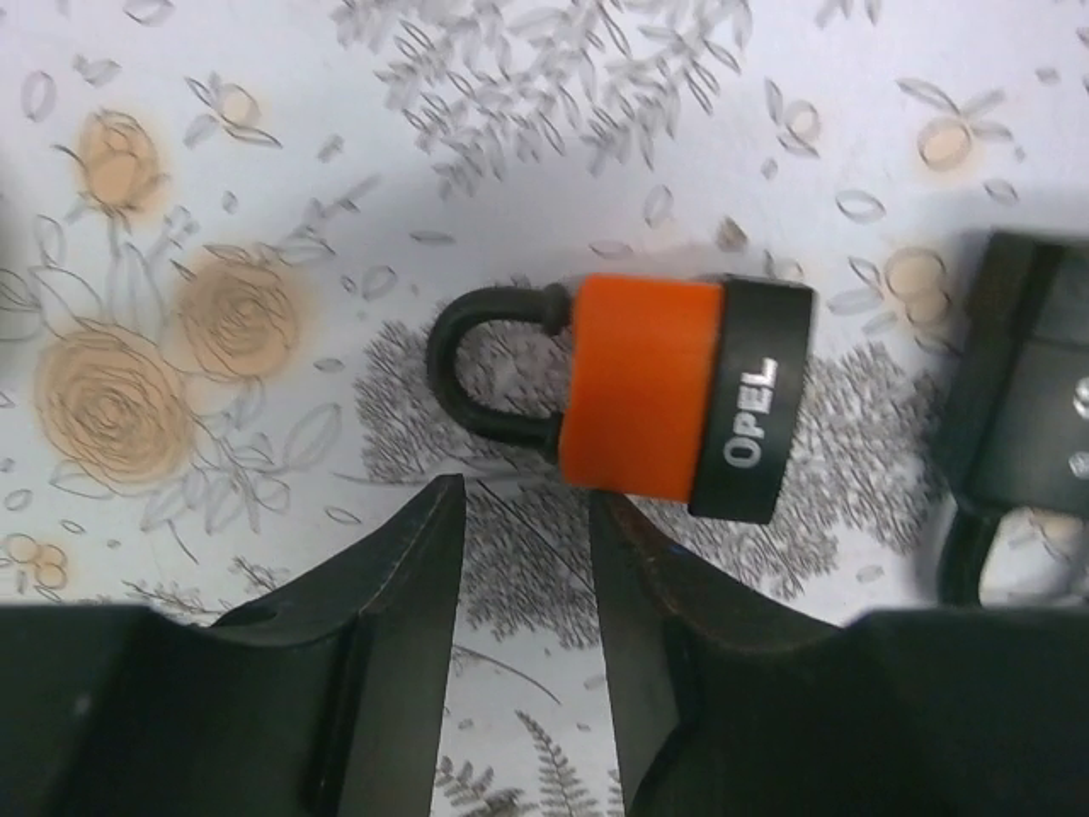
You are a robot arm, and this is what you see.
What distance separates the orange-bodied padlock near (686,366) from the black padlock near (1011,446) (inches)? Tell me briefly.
Just about 2.3 in.
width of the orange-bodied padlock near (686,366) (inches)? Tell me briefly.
Roughly 1.6 in.
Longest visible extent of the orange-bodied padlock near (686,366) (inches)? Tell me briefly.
Maybe 2.9 in.
